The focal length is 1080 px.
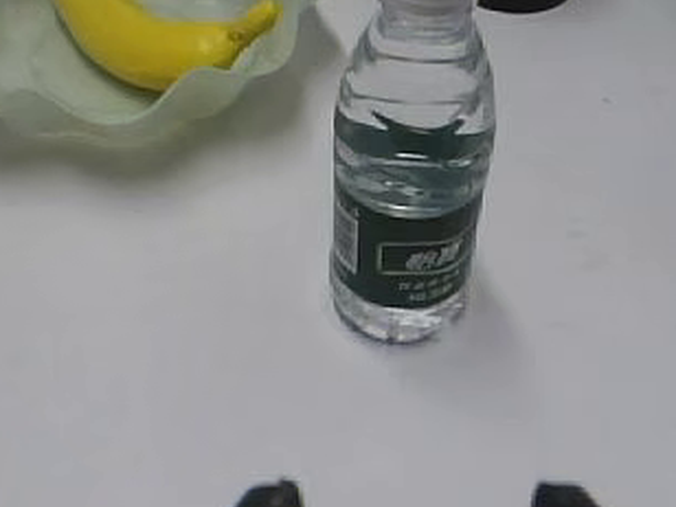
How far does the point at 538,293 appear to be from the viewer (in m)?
0.464

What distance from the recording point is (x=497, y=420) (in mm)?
419

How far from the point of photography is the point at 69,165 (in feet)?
1.680

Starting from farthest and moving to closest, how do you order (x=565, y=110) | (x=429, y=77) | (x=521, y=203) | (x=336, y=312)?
1. (x=565, y=110)
2. (x=521, y=203)
3. (x=336, y=312)
4. (x=429, y=77)

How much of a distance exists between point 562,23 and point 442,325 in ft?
0.772

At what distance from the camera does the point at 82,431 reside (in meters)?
0.414

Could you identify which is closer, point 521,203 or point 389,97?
point 389,97

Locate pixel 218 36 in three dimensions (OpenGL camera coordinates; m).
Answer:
(-0.056, 0.103, -0.517)

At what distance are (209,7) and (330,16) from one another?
0.216 ft

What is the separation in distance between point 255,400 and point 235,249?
8.1cm

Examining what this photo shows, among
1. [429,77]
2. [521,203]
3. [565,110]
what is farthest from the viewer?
[565,110]

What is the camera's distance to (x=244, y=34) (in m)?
0.514

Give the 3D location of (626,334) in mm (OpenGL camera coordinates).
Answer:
(122, -34, -450)

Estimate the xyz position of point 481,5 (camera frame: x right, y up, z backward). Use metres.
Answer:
(0.081, 0.140, -0.607)

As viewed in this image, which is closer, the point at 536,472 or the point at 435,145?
the point at 435,145

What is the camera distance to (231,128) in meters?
0.533

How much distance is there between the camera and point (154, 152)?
519 millimetres

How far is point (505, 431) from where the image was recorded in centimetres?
41.6

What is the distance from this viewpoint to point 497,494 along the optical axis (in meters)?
0.397

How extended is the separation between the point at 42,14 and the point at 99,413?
25.6 centimetres

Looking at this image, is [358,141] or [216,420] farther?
[216,420]

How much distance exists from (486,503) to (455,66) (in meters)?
0.160

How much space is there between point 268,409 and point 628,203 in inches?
7.95
